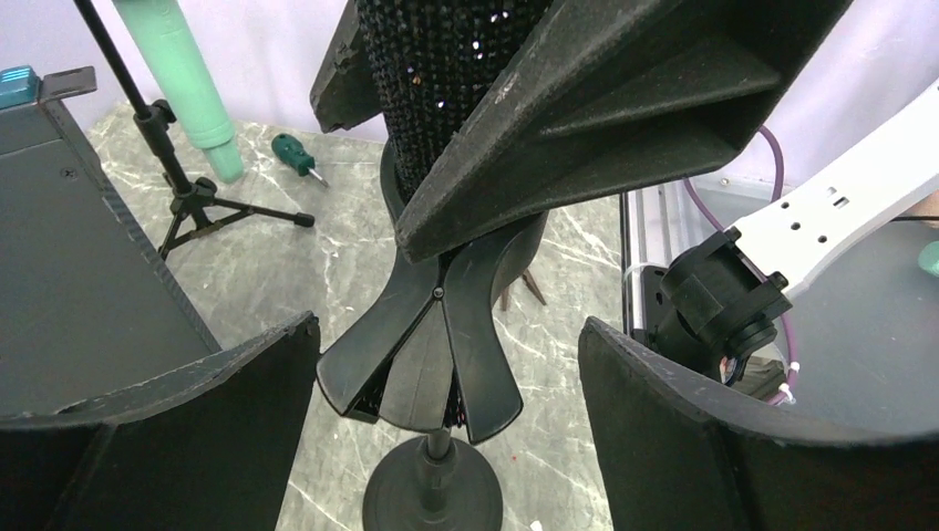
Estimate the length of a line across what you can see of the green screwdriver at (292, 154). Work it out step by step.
Actual span ≈ 9.1 cm
Opposite edges: (275, 137), (326, 188)
Span in pixels = √((326 − 275)² + (188 − 137)²) = 72 px
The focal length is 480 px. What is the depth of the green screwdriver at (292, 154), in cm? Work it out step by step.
Distance from the camera = focal length × actual span ÷ span in pixels = 480 × 9.1 ÷ 72 = 60.7 cm
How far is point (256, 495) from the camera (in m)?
0.105
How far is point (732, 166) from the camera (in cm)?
63.5
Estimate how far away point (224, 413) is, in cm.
9.0
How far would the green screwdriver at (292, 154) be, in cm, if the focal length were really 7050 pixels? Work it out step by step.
Distance from the camera = focal length × actual span ÷ span in pixels = 7050 × 9.1 ÷ 72 = 891.0 cm
